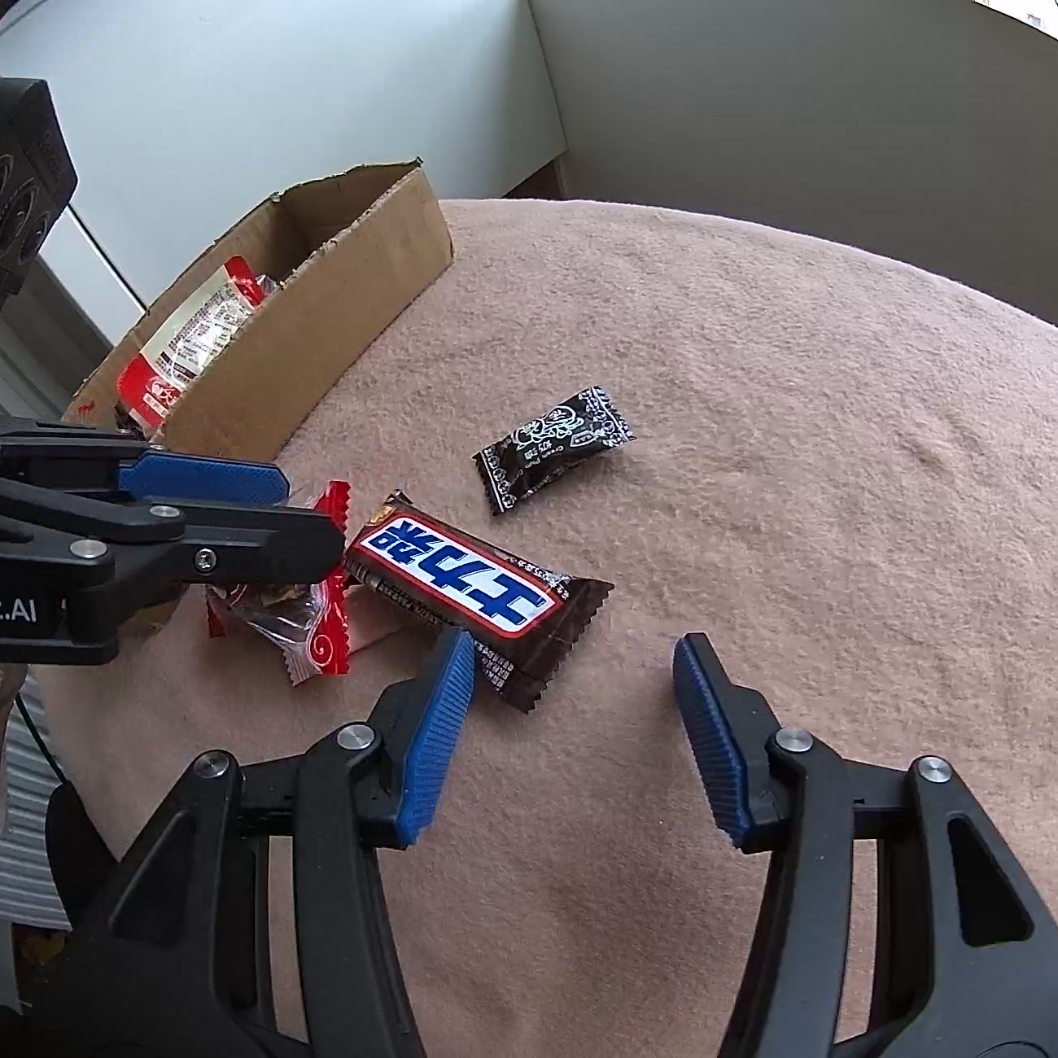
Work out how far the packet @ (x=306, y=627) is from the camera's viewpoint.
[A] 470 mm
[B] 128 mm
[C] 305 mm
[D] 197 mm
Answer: B
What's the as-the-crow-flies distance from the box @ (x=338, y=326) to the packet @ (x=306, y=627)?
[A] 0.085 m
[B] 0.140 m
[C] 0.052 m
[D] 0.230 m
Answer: B
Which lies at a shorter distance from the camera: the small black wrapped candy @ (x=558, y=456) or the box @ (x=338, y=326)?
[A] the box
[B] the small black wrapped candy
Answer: B
